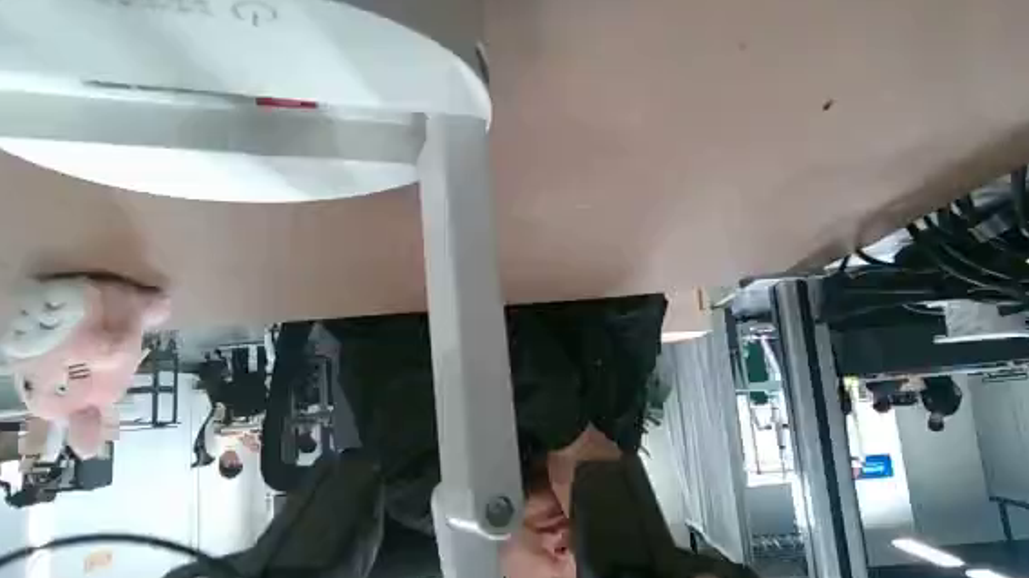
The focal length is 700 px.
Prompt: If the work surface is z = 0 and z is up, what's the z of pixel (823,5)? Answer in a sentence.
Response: Its height is 0 mm.

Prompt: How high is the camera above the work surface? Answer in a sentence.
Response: It's 108 mm up.

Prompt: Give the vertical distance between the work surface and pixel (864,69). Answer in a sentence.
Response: It's 0 mm up.

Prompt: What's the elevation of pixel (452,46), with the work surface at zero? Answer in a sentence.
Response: Its height is 35 mm.

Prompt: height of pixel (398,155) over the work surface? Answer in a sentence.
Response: It's 35 mm up.

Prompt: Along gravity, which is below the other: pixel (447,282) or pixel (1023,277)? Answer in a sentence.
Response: It's pixel (1023,277).

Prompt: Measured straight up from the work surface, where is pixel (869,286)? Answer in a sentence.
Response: It's 25 mm up.

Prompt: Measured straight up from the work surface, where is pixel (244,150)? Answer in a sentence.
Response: Its height is 35 mm.

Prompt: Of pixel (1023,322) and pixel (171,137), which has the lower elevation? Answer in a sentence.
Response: Pixel (171,137) is lower.

